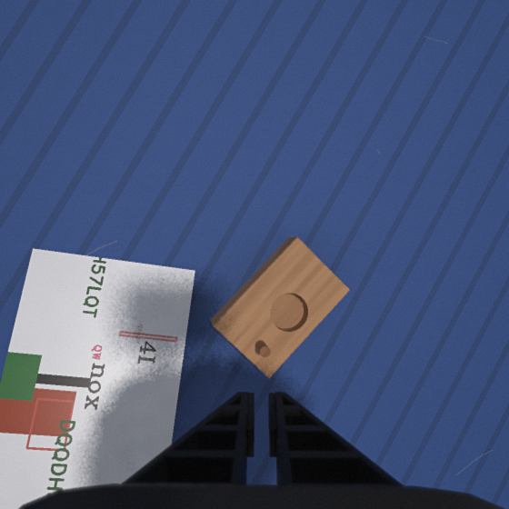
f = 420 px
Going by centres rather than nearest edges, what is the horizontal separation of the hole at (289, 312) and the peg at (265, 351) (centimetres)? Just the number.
2
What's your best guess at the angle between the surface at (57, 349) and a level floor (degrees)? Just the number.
15
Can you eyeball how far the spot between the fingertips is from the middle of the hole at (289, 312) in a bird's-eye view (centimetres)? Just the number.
3
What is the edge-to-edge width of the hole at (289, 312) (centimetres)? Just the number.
2
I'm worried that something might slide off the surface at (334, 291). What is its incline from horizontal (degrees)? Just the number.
0
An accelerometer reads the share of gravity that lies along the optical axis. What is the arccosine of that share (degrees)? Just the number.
10
